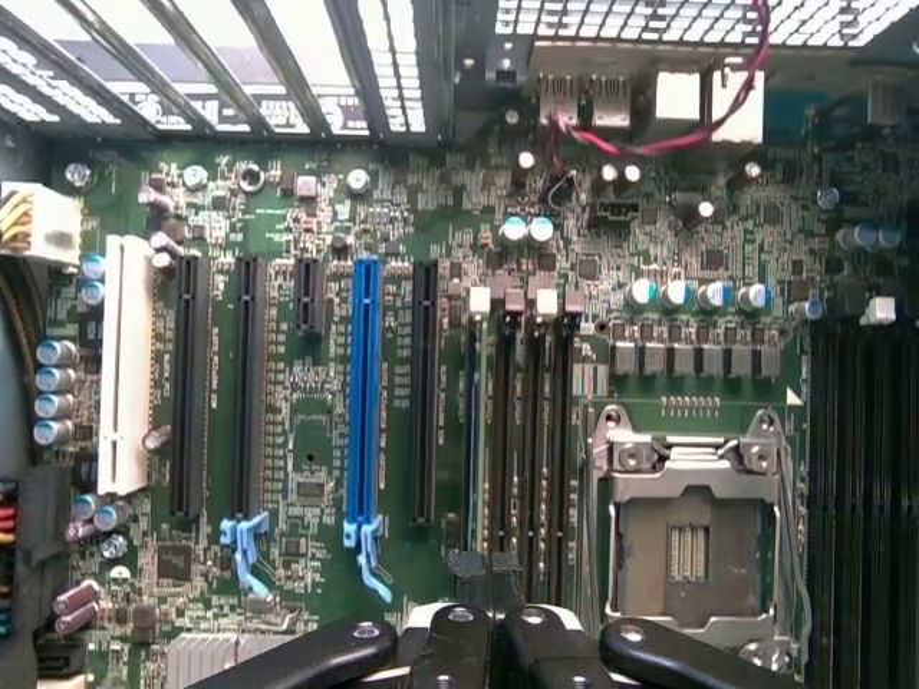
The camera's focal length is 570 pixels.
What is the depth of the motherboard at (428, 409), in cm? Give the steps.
True span: about 27.1 cm
Edges: (51, 418), (807, 401)
Span in the image = sqrt((807 - 51)^2 + (418 - 401)^2) = 756 px
Depth = focal length * true span / span in the image = 570 * 27.1 / 756 = 20.4 cm
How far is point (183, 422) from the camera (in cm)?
19.5
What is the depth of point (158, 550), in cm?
20.0
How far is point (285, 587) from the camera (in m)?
0.201
